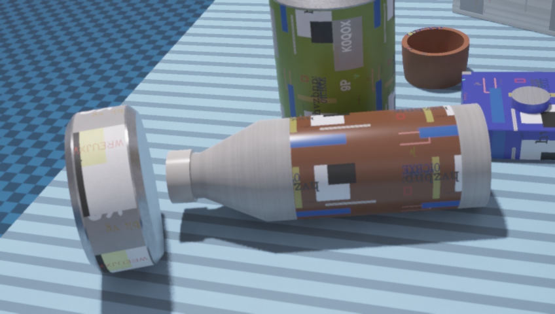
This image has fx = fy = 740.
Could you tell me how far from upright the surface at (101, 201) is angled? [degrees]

25°

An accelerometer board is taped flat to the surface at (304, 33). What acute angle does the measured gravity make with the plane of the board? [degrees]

0°

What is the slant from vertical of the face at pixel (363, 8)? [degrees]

0°

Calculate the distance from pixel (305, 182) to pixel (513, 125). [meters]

0.14 metres

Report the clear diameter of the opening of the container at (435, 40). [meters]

0.04 metres

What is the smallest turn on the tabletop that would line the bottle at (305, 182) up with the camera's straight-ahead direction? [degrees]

86°

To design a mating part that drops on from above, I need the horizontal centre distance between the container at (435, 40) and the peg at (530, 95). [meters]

0.10 metres

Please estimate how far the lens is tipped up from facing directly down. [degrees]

56°

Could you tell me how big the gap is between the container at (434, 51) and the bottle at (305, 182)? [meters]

0.10 metres

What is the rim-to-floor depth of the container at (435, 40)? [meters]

0.02 metres

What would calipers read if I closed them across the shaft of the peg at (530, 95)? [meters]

0.02 metres

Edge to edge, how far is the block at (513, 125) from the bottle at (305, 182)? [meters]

0.01 metres

